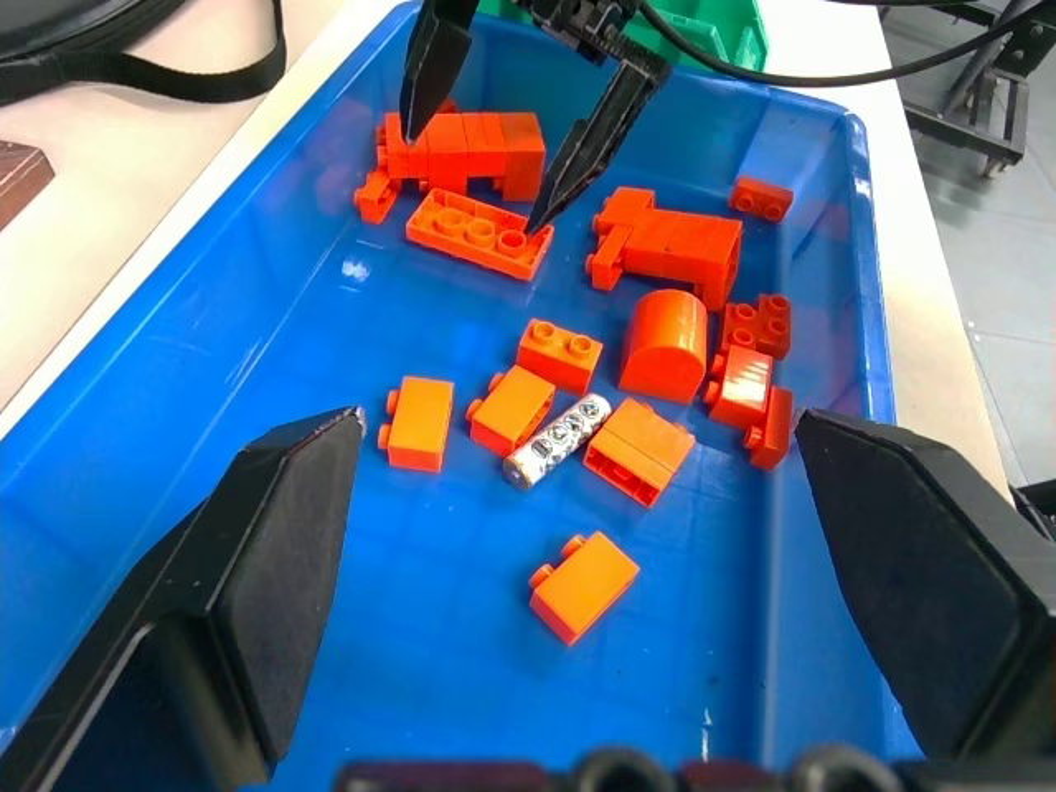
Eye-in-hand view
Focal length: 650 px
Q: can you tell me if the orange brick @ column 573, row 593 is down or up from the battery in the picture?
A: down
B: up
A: A
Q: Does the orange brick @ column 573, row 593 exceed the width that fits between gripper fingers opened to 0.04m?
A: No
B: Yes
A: A
